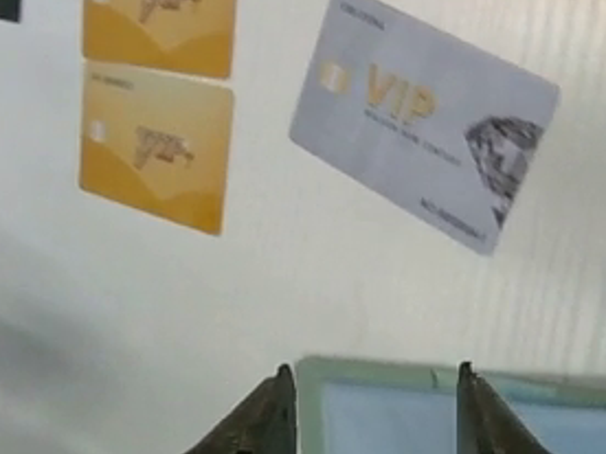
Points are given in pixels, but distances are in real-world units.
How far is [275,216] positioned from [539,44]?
11.2cm

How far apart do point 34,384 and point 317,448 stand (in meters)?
0.18

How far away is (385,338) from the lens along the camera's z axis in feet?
0.91

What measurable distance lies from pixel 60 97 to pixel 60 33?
26mm

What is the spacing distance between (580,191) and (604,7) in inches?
1.91

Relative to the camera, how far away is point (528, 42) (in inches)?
9.27

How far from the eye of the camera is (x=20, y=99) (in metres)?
0.40

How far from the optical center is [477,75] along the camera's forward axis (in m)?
0.25

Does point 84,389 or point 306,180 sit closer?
point 306,180

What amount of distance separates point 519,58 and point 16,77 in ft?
0.81

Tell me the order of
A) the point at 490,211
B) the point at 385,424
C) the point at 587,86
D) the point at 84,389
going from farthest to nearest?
the point at 84,389, the point at 385,424, the point at 490,211, the point at 587,86

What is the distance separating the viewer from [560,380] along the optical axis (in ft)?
0.78

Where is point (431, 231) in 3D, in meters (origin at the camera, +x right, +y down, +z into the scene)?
(0.039, 0.001, 0.262)

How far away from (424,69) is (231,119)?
83 mm

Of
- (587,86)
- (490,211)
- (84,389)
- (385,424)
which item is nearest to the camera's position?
(587,86)

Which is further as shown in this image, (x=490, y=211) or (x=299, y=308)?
(x=299, y=308)

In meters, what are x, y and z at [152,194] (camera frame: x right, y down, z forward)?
(-0.057, -0.012, 0.346)

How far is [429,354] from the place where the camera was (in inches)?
10.47

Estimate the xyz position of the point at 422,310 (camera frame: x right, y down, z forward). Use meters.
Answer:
(0.038, 0.026, 0.266)

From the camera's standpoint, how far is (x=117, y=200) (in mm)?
361

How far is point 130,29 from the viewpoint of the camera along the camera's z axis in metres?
0.35

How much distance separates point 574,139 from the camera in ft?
0.75

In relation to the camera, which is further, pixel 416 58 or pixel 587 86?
pixel 416 58
